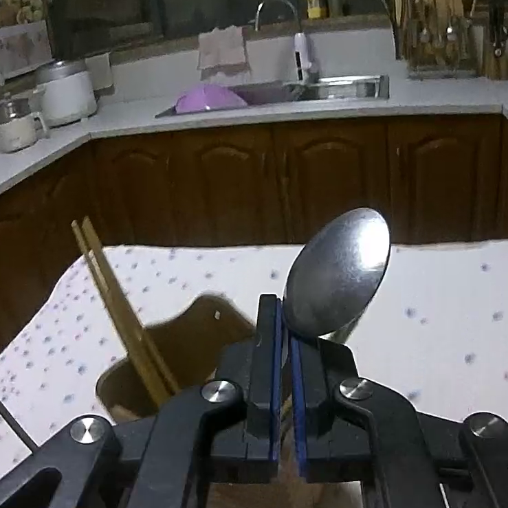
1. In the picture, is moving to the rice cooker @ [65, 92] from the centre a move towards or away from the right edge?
Away from
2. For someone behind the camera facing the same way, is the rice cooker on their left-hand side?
Yes
